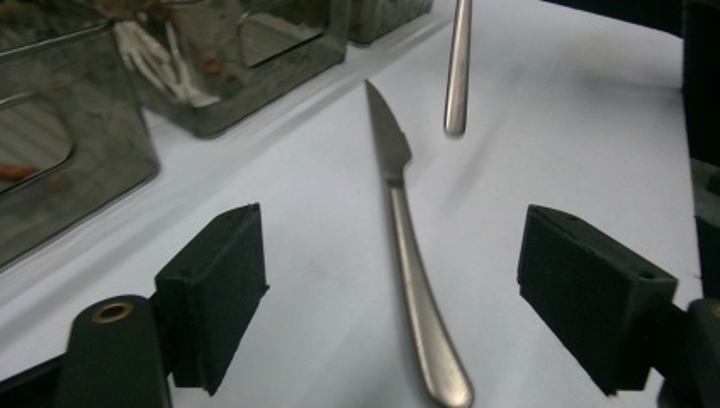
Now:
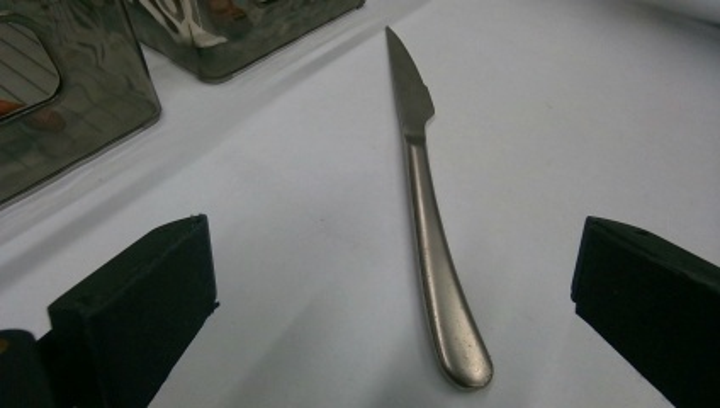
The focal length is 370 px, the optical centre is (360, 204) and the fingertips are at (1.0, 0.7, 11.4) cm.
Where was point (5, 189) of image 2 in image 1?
[16, 246]
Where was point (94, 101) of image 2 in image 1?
[100, 162]
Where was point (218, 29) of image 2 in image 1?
[212, 90]
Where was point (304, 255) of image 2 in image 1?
[296, 296]
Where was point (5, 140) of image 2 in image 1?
[18, 201]
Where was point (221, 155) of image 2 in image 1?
[217, 205]
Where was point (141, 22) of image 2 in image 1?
[142, 88]
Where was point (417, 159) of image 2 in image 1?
[397, 201]
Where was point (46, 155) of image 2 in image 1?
[54, 213]
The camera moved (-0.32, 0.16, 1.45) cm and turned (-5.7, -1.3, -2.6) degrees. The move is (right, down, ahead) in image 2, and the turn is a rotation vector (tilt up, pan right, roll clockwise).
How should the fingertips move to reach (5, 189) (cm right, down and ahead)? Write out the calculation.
Same point in image 1: (16, 246)
Lens distortion: small
Without the rotation = (16, 246) rotated by (5.7, 1.3, 2.6) degrees = (32, 194)
Parallax in x = 32 - 5 = 27 px
Pixels from centre = 32 - 360 = -328 px
Depth = (focal length * move right - pixels from centre * move ahead) / parallax = (370 * (-0.32) - (-328) * 1.45) / 27 = (-118.4 - (-475.6)) / 27 = 357.2 / 27 = 13.2 cm
Right of the camera = (x - centre x) * depth / focal length = (5 - 360) * 13.2 / 370 = -12.7 cm
Down from the camera = (y - centre y) * depth / focal length = (189 - 204) * 13.2 / 370 = -0.5 cm
Offset = (right, down, depth) - fingertips = (-12.7, -0.5, 13.2) - (1.0, 0.7, 11.4) = (-13.7, -1.2, 1.8) cm
Between the fingers? no
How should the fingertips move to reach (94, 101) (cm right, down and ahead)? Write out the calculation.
Same point in image 1: (100, 162)
Lens distortion: small
Without the rotation = (100, 162) rotated by (5.7, 1.3, 2.6) degrees = (111, 113)
Parallax in x = 111 - 94 = 17 px
Pixels from centre = 111 - 360 = -249 px
Depth = (focal length * move right - pixels from centre * move ahead) / parallax = (370 * (-0.32) - (-249) * 1.45) / 17 = (-118.4 - (-361.05)) / 17 = 242.65 / 17 = 14.3 cm
Right of the camera = (x - centre x) * depth / focal length = (94 - 360) * 14.3 / 370 = -10.3 cm
Down from the camera = (y - centre y) * depth / focal length = (101 - 204) * 14.3 / 370 = -4.0 cm
Offset = (right, down, depth) - fingertips = (-10.3, -4.0, 14.3) - (1.0, 0.7, 11.4) = (-11.3, -4.7, 2.9) cm
Between the fingers? no
